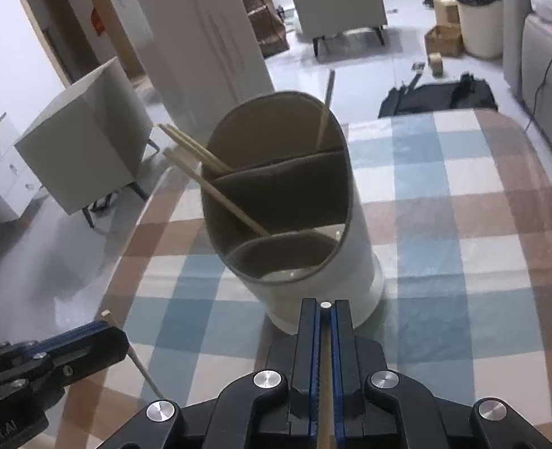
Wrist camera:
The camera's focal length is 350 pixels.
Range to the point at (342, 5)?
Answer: 1.404 meters
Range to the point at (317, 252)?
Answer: 0.230 meters
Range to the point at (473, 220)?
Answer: 0.319 meters
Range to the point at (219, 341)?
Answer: 0.335 meters
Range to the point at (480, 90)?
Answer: 0.846 meters
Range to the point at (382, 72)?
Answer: 1.326 meters
